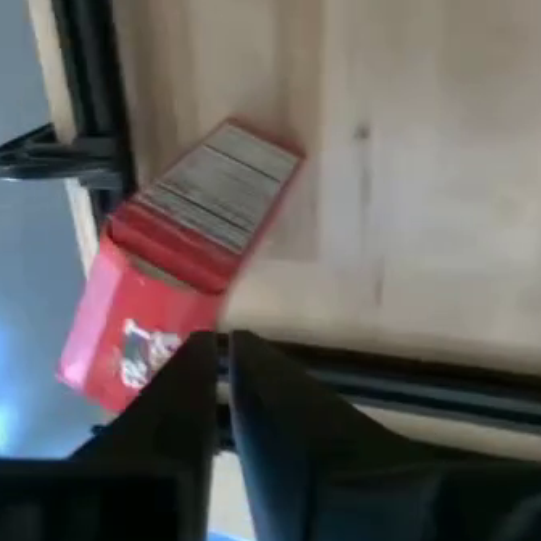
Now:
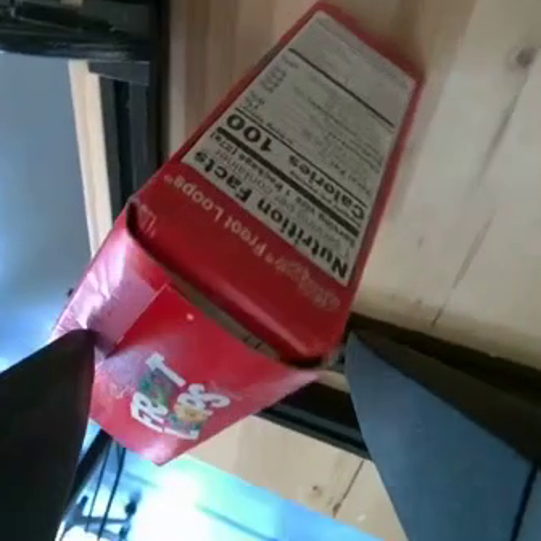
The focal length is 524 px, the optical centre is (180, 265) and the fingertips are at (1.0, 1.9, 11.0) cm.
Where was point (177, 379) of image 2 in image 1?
[145, 334]
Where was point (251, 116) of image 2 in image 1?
[179, 179]
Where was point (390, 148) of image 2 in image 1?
[276, 192]
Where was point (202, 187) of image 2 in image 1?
[148, 210]
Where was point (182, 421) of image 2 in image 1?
[155, 369]
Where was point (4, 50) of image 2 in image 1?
[21, 179]
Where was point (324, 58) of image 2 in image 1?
[230, 149]
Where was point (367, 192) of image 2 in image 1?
[257, 213]
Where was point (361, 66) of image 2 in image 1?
[258, 152]
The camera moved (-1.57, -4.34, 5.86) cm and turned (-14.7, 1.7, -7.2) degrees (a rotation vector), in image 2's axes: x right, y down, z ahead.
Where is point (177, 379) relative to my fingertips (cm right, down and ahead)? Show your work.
Same point in image 1: (145, 334)
Lens distortion: small
Without the rotation = (145, 334) rotated by (14.7, -1.7, 7.2) degrees = (129, 193)
Disparity in y = 193 − 379 = -186 px
Pixels from centre = 193 − 265 = -72 px
Depth = (focal length × move down − pixels from centre × move ahead) / disparity = (524 × (-4.34) − (-72) × 5.86) / (-186) = (-2274.16 − (-421.92)) / (-186) = -1852.24 / (-186) = 10.0 cm
Right of the camera = (x − centre x) × depth / focal length = (177 − 180) × 10.0 / 524 = -0.1 cm
Down from the camera = (y − centre y) × depth / focal length = (379 − 265) × 10.0 / 524 = 2.2 cm
From the fingertips = (right, down, depth) − fingertips = (-0.1, 2.2, 10.0) − (1.0, 1.9, 11.0) = (-1.1, 0.3, -1.0) cm
Is that point where the fingertips would close? yes
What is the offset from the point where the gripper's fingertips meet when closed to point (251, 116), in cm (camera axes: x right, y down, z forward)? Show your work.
Same point in image 1: (179, 179)
Lens distortion: small
Without the rotation = (179, 179) rotated by (14.7, -1.7, 7.2) degrees = (183, 31)
Disparity in y = 31 − 116 = -85 px
Pixels from centre = 31 − 265 = -234 px
Depth = (focal length × move down − pixels from centre × move ahead) / disparity = (524 × (-4.34) − (-234) × 5.86) / (-85) = (-2274.16 − (-1371.24)) / (-85) = -902.92 / (-85) = 10.6 cm
Right of the camera = (x − centre x) × depth / focal length = (251 − 180) × 10.6 / 524 = 1.4 cm
Down from the camera = (y − centre y) × depth / focal length = (116 − 265) × 10.6 / 524 = -3.0 cm
From the fingertips = (right, down, depth) − fingertips = (1.4, -3.0, 10.6) − (1.0, 1.9, 11.0) = (0.4, -4.9, -0.4) cm
Is that point where the fingertips would close? no
